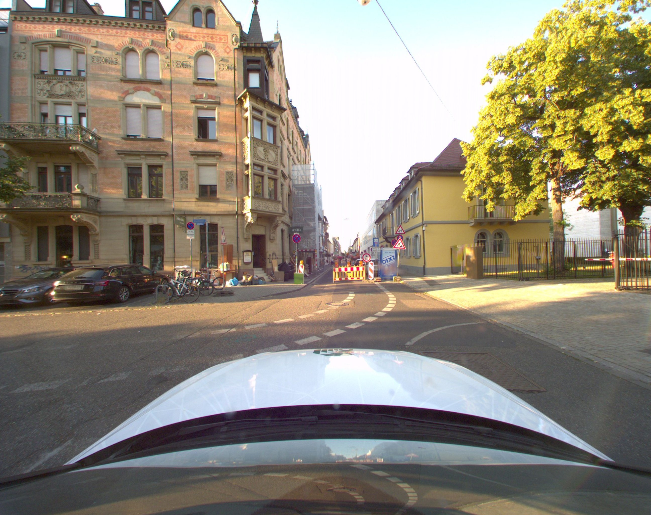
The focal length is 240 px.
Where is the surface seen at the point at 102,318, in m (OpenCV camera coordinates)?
(-6.53, 1.78, 6.99)

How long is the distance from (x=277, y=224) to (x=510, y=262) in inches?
720

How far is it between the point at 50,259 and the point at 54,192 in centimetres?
403

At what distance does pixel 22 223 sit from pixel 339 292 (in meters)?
18.6

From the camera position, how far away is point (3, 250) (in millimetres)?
14727

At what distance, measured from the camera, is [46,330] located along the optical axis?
19.1 feet

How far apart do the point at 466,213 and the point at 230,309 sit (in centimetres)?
1851

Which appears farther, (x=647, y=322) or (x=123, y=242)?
(x=123, y=242)

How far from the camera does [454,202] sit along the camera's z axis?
18940mm

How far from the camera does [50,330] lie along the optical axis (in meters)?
5.70

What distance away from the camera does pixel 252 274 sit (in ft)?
53.1

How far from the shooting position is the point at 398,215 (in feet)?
90.8

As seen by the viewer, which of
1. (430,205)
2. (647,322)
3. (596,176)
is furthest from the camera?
(430,205)

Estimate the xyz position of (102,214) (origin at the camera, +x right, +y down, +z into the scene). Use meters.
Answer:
(-13.78, -2.48, 14.77)

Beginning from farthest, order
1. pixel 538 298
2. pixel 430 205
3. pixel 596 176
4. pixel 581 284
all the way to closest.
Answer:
pixel 430 205 > pixel 596 176 > pixel 581 284 > pixel 538 298

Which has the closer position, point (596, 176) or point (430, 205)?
point (596, 176)

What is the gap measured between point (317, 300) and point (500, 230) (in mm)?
17715

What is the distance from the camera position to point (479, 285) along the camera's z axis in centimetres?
1208

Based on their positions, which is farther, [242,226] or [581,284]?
[242,226]

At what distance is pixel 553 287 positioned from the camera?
32.9 ft

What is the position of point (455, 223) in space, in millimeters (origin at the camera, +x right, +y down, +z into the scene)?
(9692, -2487, 18853)

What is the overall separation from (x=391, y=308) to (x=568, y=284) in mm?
9057

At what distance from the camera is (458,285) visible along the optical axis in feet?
41.8
